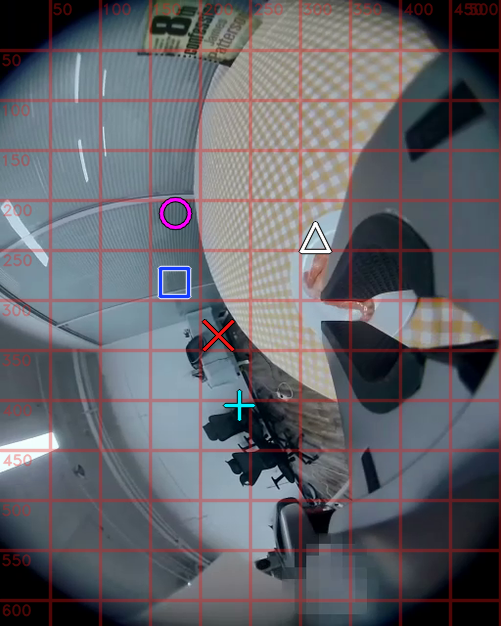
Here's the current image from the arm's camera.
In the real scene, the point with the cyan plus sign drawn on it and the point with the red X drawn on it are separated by 47.5 in, point to point.
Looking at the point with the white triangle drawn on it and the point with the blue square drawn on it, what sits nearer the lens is the point with the white triangle drawn on it.
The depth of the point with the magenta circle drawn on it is 30.9 in.
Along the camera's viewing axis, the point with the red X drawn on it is 91.5 in out.
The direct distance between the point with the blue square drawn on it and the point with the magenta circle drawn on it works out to 31.3 in.
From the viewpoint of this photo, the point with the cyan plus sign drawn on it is 86.9 in away.
